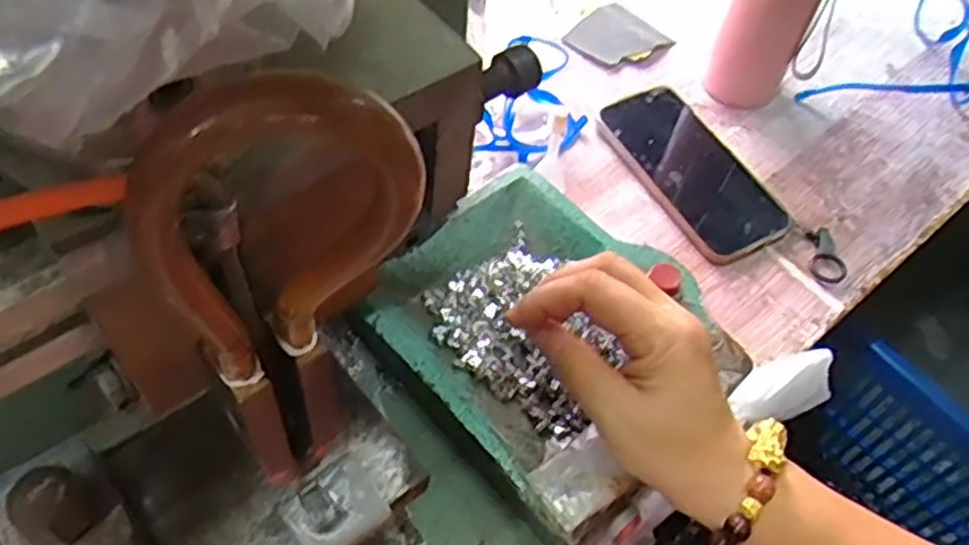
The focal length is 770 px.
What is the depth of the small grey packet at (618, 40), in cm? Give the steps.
Edge pixels: (562, 38), (674, 43)
True size: about 9.7 cm
Size in the image = sqrt((674 - 562)^2 + (43 - 38)^2) = 112 px
Depth = focal length * true size / size in the image = 770 * 9.7 / 112 = 66.7 cm
